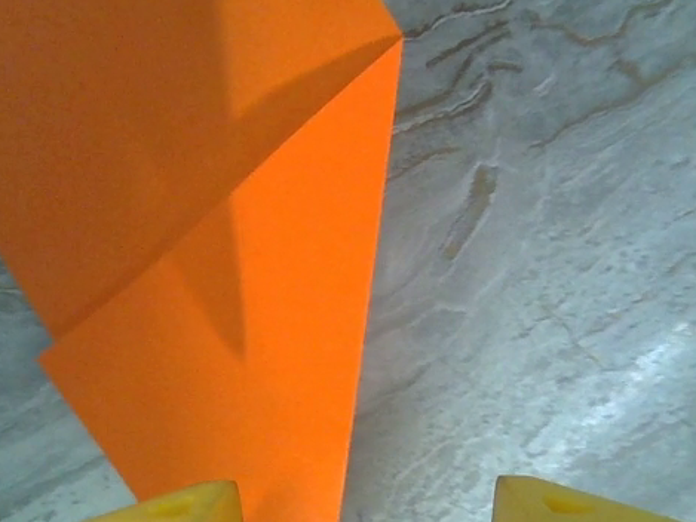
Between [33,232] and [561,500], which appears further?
[33,232]

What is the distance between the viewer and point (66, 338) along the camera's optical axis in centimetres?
12.8

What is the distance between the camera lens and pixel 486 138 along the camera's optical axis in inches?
5.47

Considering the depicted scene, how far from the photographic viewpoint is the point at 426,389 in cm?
13.3

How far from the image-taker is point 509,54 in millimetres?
141

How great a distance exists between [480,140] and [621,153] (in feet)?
0.114

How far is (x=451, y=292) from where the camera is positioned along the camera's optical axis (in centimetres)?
13.6

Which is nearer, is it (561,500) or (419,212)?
(561,500)

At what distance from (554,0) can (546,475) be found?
114 mm

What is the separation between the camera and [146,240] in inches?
4.88

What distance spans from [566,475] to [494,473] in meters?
0.017

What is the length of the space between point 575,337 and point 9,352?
5.10 inches

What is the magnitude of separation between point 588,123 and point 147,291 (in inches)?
4.29

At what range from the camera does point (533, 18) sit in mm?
142

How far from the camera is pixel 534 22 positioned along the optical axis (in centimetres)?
14.2

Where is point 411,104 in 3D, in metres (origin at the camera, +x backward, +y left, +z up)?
(-0.139, -0.015, 0.037)

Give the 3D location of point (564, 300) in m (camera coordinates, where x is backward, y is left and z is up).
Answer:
(-0.137, -0.051, -0.009)

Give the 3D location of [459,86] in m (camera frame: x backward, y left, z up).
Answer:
(-0.139, -0.026, 0.041)

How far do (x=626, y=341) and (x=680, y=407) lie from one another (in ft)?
0.068

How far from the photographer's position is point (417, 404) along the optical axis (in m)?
0.133

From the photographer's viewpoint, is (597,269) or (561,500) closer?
(561,500)
